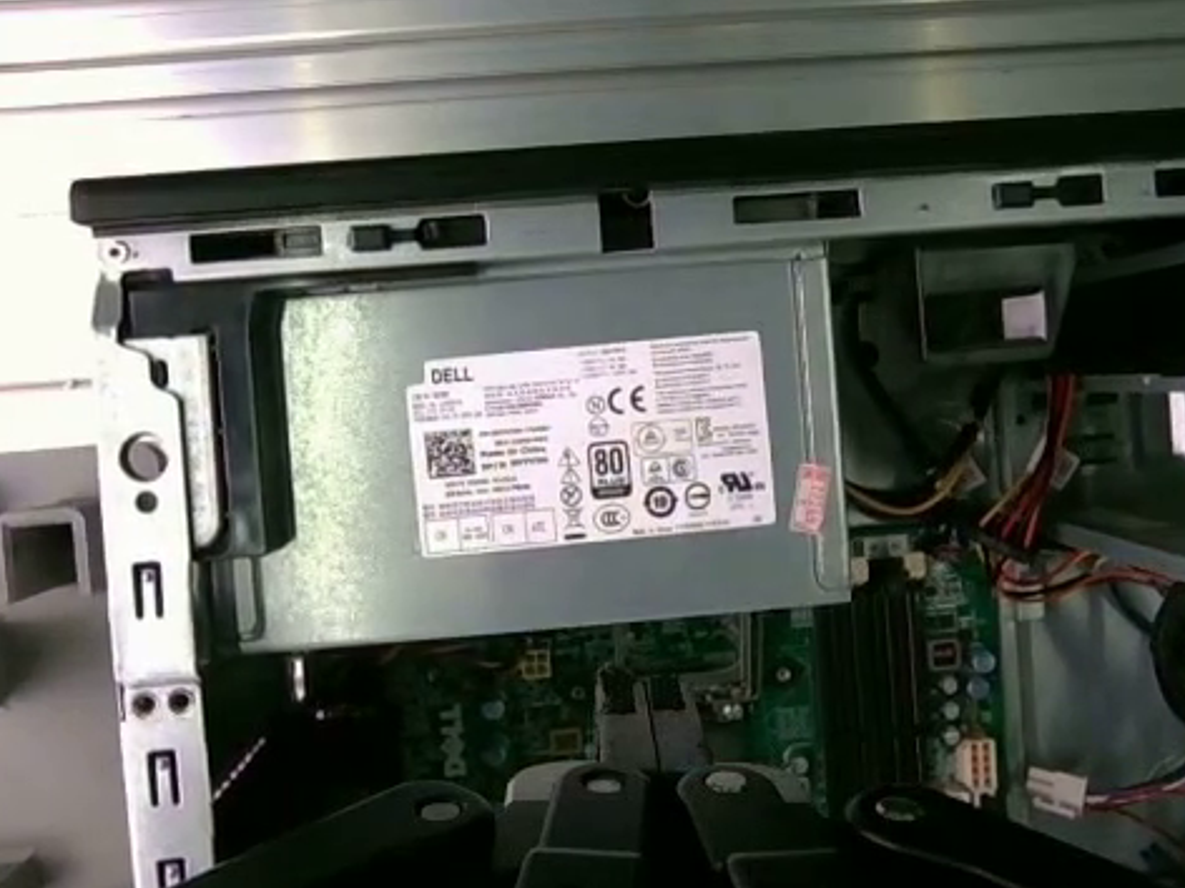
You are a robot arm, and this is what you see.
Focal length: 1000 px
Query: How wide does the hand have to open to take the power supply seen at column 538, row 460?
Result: 0.077 m
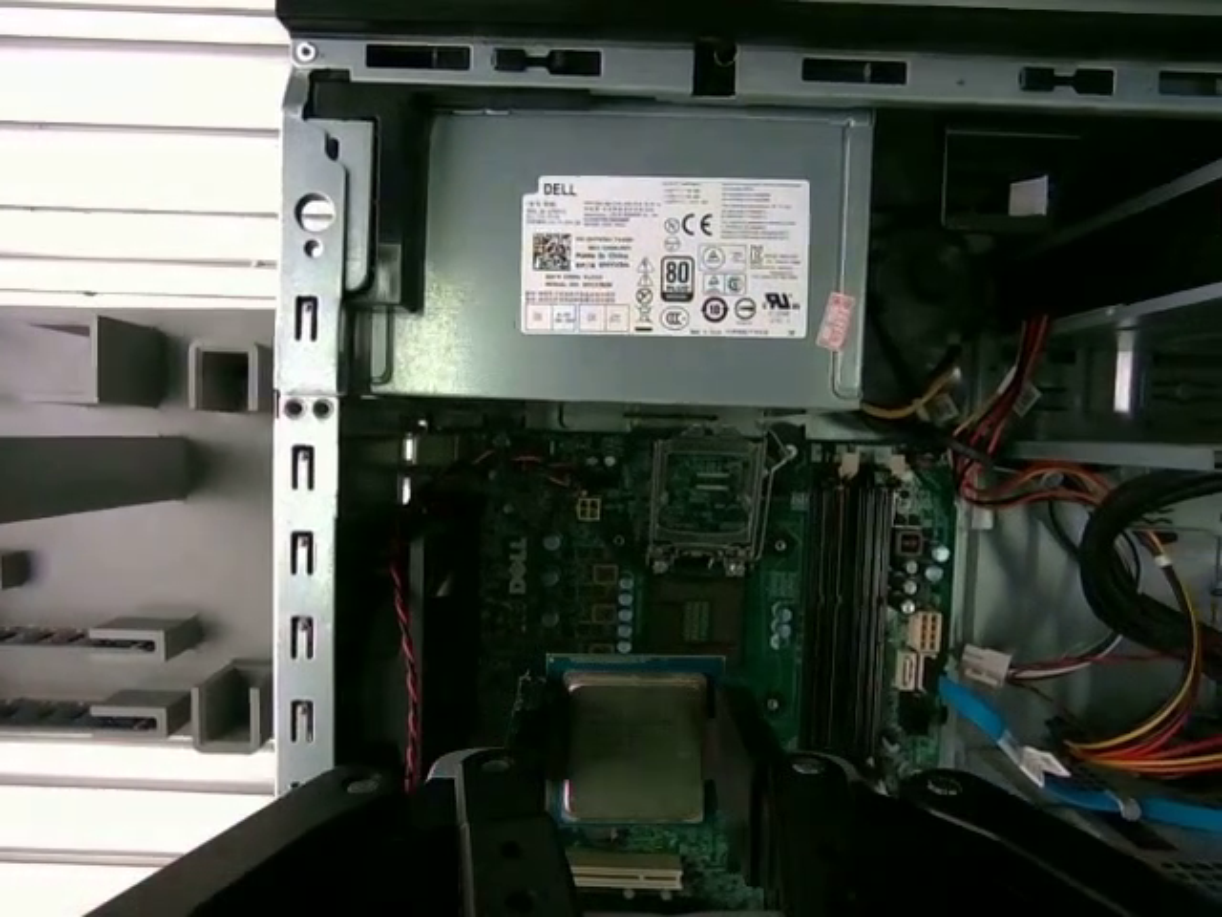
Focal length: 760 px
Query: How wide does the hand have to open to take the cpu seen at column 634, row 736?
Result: 0.028 m
